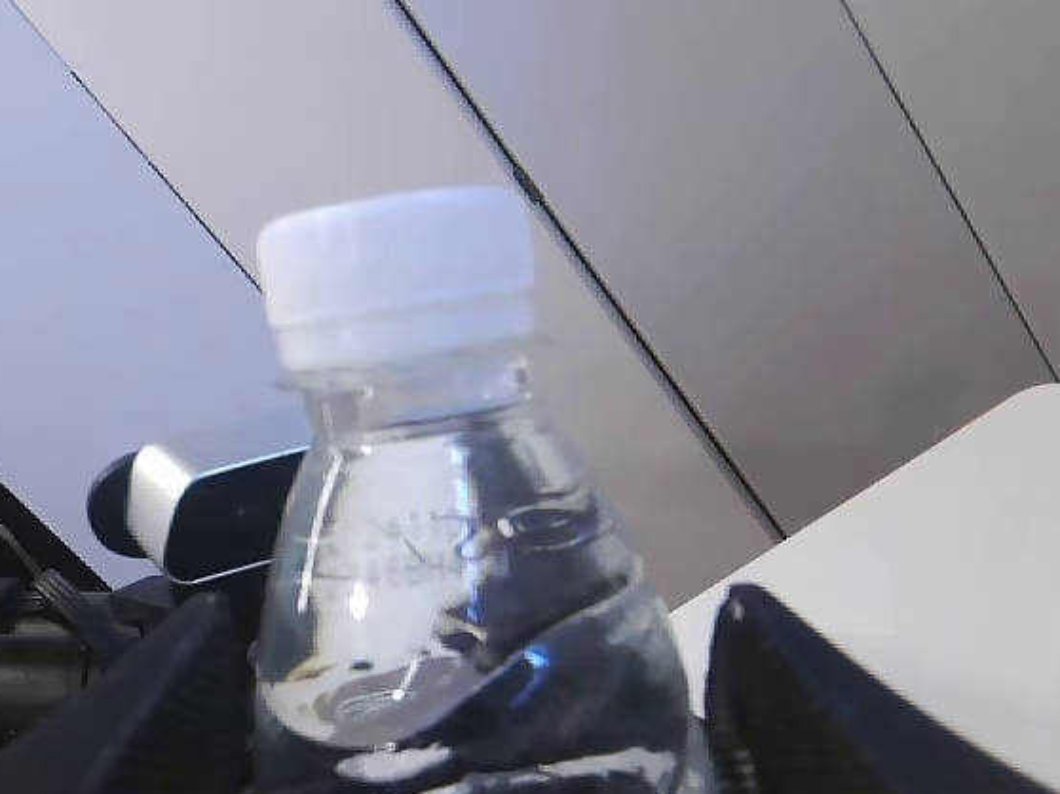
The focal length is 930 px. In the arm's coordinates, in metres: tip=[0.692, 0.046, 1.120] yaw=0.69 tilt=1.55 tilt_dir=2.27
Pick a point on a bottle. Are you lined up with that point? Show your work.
Bottle: at (437, 572)
Where the gripper would land, going straight down: (468, 615)
Error right in the picture ≈ 0.007 m (measured parallel to the ground, though from here the point appears left of the landing spot)
Error up in the picture ≈ -0.015 m (measured parallel to the ground, though from here the point appears above the landing spot)
Picture right, in the arm's axes = (cos(yaw), sin(yaw)) = (cos(0.69), sin(0.69)) = (0.771, 0.637)
Picture up, in the arm's axes = (-sin(yaw), cos(yaw)) = (-0.637, 0.771)
Move = error right * picture right + error up * picture up = 0.007 * (0.771, 0.637) + (-0.015) * (-0.637, 0.771) = (0.015, -0.007) m
Target = tip + move = (0.692, 0.046) + (0.015, -0.007) = (0.707, 0.039) m
Length of the move = sqrt(0.015^2 + (-0.007)^2) = 0.017 m
Lined up (within 0.02 m)? 0.017 < 0.02, so yes
